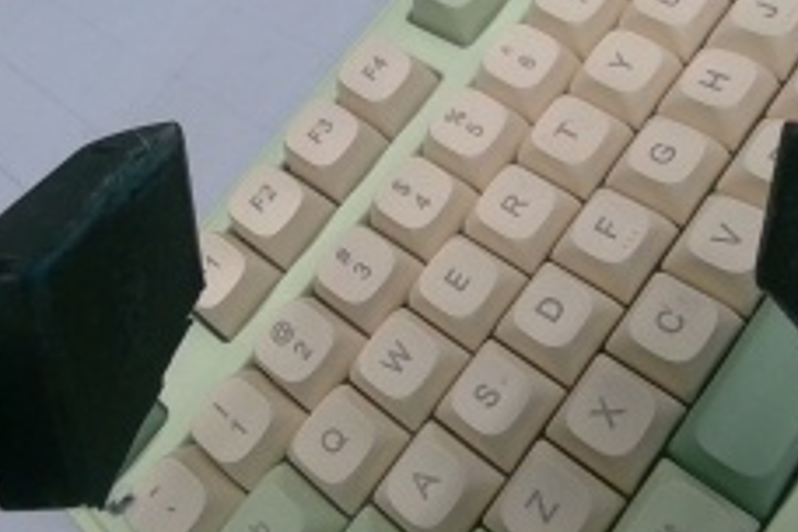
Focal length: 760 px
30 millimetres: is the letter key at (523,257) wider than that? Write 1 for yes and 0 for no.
0

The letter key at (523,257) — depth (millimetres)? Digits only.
148

